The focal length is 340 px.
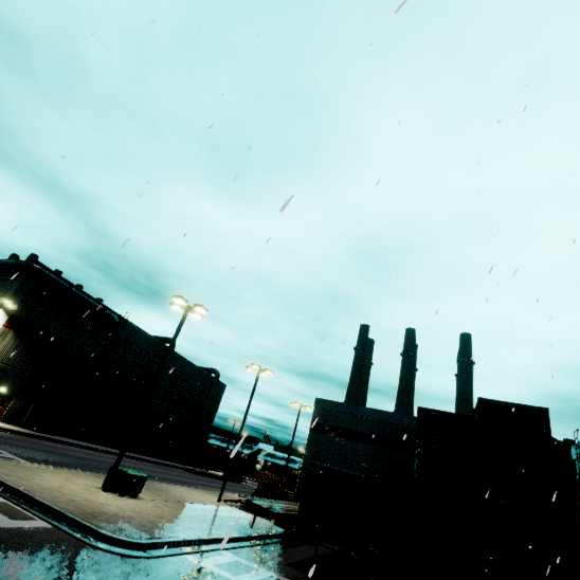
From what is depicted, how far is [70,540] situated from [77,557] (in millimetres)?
1275

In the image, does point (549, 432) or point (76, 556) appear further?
point (549, 432)

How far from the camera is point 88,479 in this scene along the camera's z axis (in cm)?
1738

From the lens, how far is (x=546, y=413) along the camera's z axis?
45.5 ft

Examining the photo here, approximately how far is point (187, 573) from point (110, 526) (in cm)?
304

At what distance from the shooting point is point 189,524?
14.6 meters

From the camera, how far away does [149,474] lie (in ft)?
101

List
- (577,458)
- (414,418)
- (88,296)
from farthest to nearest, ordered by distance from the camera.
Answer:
(88,296), (414,418), (577,458)

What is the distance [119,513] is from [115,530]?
250 centimetres

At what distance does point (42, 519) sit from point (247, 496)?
31.1 ft

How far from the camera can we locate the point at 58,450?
27.9 m

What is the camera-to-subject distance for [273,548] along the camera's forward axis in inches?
643

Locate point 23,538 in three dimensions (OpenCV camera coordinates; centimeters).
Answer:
(-678, 632, 859)

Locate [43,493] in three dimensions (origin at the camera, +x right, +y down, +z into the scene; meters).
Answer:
(-8.87, 7.35, 12.17)

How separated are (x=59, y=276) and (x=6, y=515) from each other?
33264mm

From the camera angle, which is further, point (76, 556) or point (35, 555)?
point (76, 556)

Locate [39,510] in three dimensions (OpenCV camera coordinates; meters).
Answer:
(-8.06, 7.10, 10.87)

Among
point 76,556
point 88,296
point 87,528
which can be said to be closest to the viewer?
point 76,556

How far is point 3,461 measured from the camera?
50.5 feet

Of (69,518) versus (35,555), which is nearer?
(35,555)

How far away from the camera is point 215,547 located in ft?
42.5

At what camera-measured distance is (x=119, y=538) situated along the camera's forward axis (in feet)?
32.3

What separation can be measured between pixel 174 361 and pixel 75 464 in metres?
30.2
